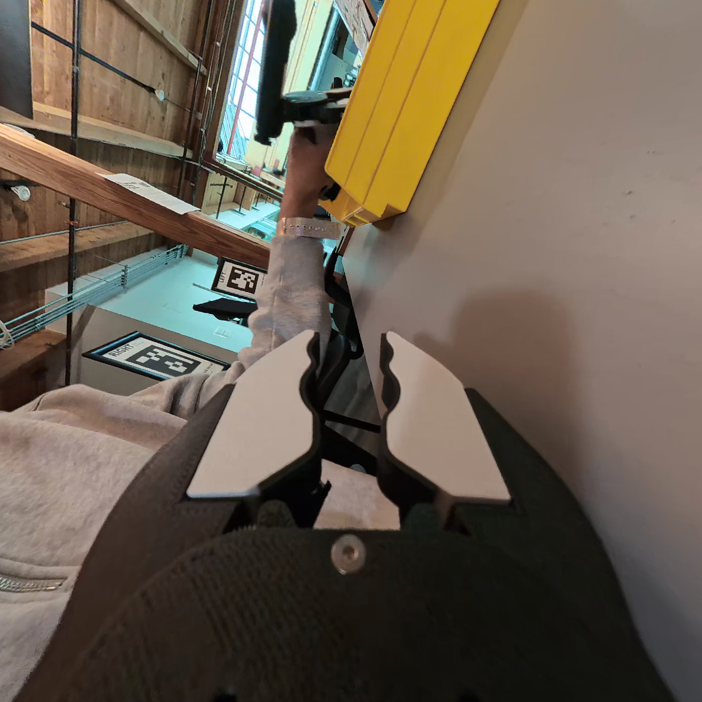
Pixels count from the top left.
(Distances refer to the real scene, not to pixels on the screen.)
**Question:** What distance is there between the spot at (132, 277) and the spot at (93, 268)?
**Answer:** My estimate is 45.5cm.

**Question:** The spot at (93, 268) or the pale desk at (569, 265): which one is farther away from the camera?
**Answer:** The farther one is the spot at (93, 268).

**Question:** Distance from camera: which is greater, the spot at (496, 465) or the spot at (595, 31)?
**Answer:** The spot at (595, 31) sits farther back.

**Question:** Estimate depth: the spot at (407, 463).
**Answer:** Depth: 7.1cm.

